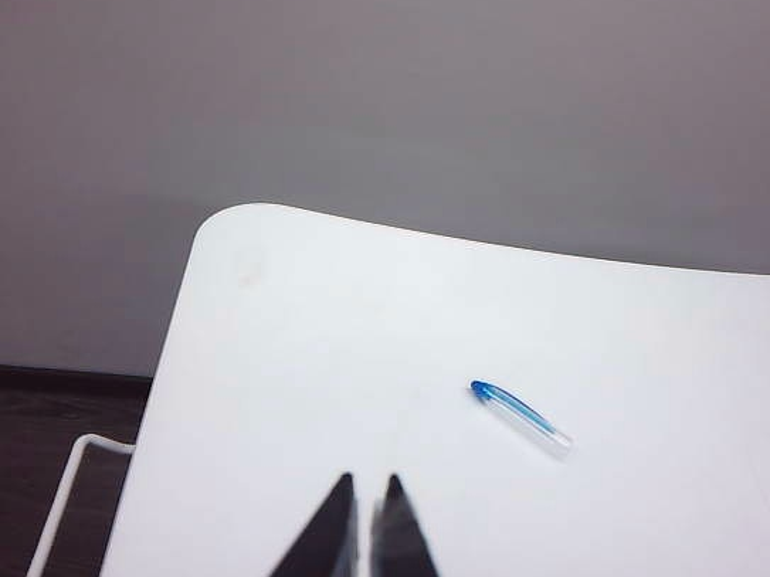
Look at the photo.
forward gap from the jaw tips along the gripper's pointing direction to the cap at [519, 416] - 20.9 cm
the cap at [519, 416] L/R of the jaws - right
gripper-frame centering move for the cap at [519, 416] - 5.7 cm to the right / 18.6 cm down
